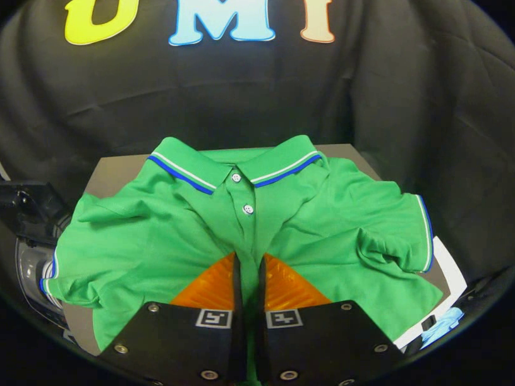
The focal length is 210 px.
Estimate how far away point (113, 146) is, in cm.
63.9
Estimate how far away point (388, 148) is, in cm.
73.3
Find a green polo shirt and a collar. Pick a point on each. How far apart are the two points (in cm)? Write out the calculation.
Green polo shirt: at (281, 201), depth ≈ 18.5 cm
Collar: at (266, 164), depth ≈ 21.2 cm
Offset across the image ≈ 4.1 cm
Depth offset = 21.2 - 18.5 = 2.7 cm
Straight-line distance = √(offset across the image² + depth offset²) = √(4.1² + 2.7²) = 4.9 cm
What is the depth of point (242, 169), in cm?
21.0
